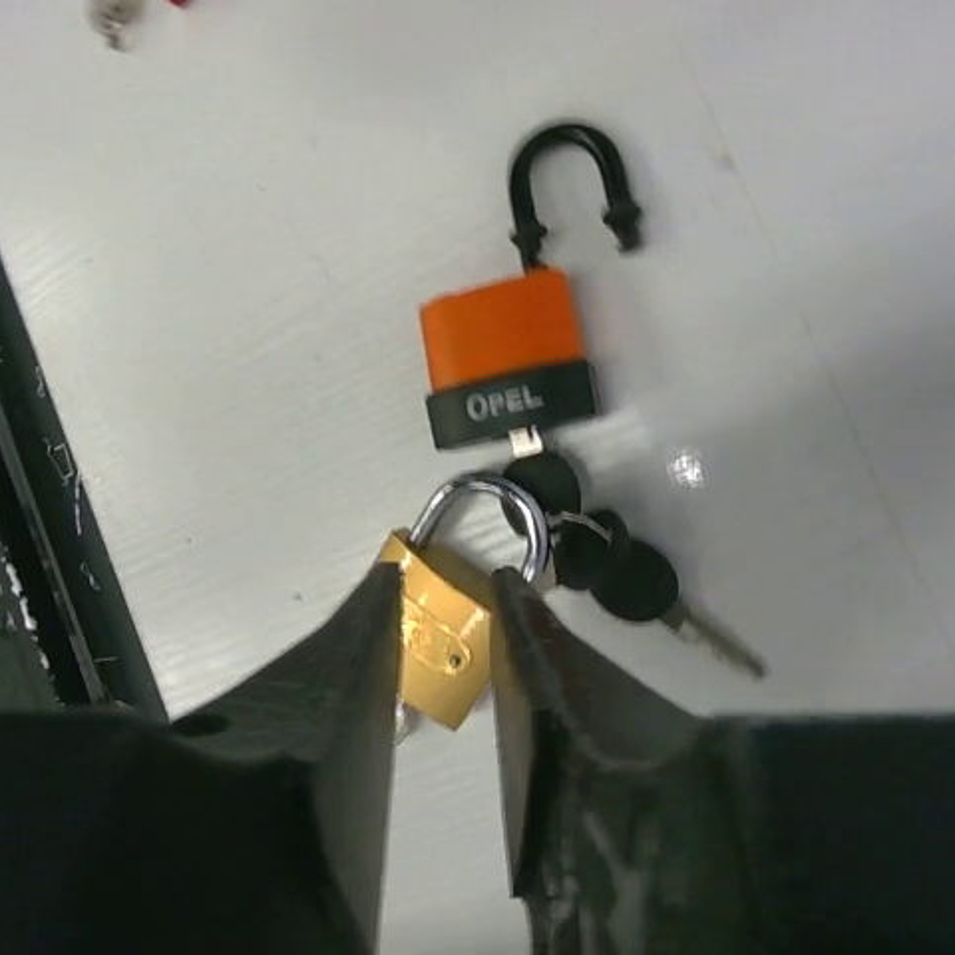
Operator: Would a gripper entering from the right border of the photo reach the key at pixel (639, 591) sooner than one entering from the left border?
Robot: yes
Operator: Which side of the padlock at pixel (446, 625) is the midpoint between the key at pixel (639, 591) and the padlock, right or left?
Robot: right
